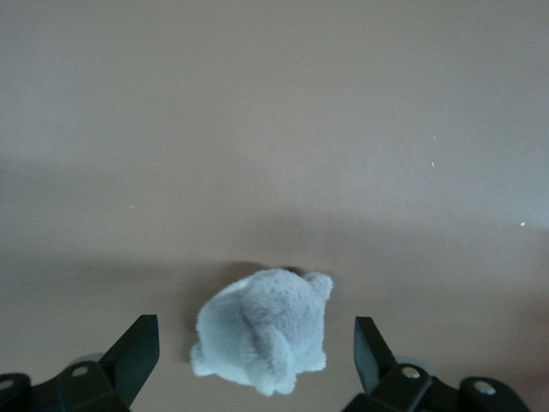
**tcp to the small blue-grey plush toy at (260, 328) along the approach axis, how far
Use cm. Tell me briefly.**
Roughly 3.7 cm ahead of the tips.

